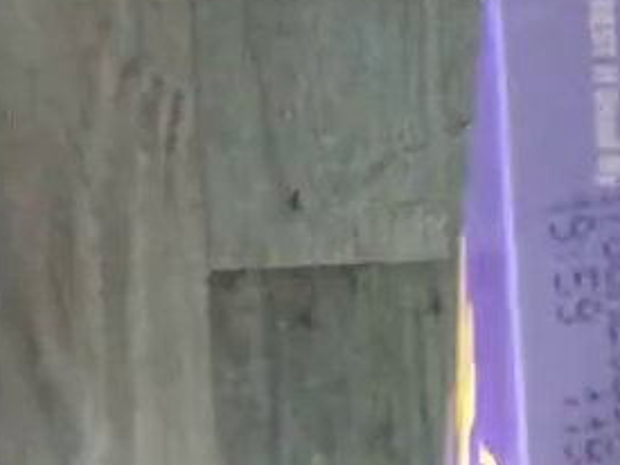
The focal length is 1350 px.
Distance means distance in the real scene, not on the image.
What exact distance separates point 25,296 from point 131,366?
44 mm

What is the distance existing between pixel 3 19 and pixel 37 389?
0.130m

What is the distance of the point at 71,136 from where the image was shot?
1.611ft

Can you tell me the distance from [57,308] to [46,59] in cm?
8.7

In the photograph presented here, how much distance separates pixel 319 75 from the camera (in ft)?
1.599

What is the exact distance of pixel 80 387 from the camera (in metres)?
0.481

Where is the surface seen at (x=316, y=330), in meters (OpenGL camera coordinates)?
(0.002, -0.034, -0.478)

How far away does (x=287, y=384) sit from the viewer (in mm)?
477

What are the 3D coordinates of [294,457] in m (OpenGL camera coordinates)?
(-0.006, -0.079, -0.474)

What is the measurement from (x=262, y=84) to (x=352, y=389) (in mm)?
112

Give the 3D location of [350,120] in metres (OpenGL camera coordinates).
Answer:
(0.014, 0.039, -0.485)

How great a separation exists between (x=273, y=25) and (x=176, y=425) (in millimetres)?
144

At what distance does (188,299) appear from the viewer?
1.583 feet

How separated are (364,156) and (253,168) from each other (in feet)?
0.128

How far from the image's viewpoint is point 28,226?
48.8 centimetres

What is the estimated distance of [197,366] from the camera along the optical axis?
1.574ft

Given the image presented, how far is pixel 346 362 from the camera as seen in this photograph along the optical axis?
1.563 ft

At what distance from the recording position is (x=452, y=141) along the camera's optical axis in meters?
0.482
